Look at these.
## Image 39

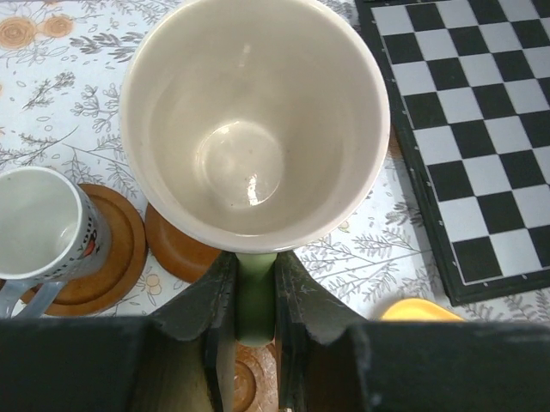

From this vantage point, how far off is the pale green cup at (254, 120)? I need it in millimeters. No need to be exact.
165 millimetres.
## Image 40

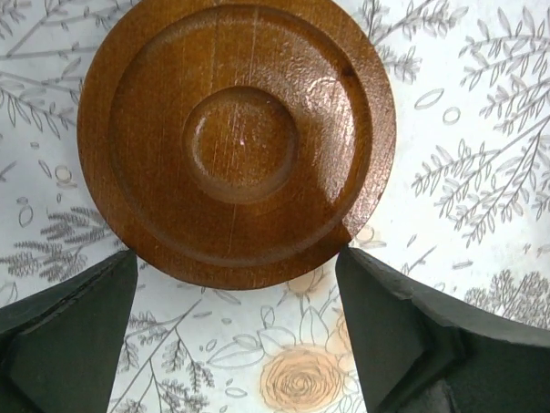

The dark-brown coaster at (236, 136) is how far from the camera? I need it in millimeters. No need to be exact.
133 millimetres.
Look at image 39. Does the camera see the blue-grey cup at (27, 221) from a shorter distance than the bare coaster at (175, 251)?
Yes.
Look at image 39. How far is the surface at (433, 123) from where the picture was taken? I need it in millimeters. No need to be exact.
344 millimetres.
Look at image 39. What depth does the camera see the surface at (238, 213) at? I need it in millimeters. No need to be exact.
157 millimetres.
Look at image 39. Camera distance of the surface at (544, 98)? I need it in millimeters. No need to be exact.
364 millimetres.
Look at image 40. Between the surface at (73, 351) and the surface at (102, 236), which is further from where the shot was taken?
The surface at (102, 236).
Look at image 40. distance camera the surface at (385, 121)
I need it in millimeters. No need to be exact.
135 millimetres.
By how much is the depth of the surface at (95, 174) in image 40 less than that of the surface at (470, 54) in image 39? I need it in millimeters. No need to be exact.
243 millimetres.
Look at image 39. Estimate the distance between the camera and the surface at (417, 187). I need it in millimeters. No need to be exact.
323 millimetres.
